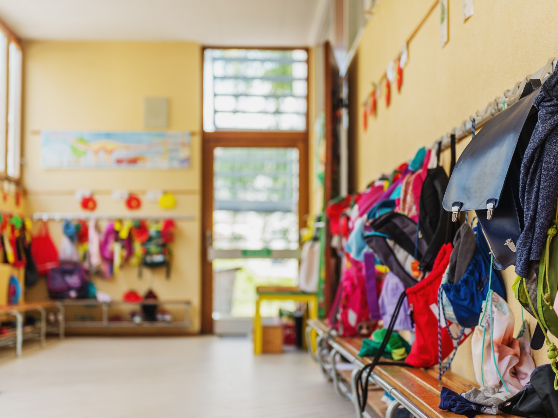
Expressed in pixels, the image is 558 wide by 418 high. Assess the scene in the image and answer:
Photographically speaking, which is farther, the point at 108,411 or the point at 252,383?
the point at 252,383

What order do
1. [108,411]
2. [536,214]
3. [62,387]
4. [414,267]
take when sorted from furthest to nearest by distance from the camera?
[62,387]
[108,411]
[414,267]
[536,214]

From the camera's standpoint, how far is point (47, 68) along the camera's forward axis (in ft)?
25.7

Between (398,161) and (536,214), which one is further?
(398,161)

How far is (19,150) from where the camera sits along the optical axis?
25.2 ft

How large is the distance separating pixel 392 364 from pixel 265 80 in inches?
237

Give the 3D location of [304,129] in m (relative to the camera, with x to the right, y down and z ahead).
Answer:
(0.34, -1.08, 8.04)

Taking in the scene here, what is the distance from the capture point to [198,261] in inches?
305

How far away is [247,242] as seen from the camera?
7.86 metres

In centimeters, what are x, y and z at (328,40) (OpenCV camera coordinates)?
(52, -176, 625)

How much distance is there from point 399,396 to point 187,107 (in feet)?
20.7

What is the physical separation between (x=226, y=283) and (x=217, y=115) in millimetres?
2250

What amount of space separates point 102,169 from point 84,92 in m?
1.06

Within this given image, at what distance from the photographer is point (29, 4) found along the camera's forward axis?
677 centimetres

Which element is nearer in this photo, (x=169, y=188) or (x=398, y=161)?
(x=398, y=161)

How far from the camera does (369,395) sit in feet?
10.1

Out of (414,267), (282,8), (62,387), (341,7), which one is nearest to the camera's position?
(414,267)

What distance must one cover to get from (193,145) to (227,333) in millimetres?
2459

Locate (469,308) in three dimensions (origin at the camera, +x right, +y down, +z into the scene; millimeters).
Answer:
(686, 360, 2148)

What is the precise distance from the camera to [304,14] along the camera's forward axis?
7.12 meters

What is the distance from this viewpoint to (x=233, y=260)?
7787mm

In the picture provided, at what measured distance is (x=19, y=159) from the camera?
769 cm

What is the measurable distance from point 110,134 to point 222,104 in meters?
1.51
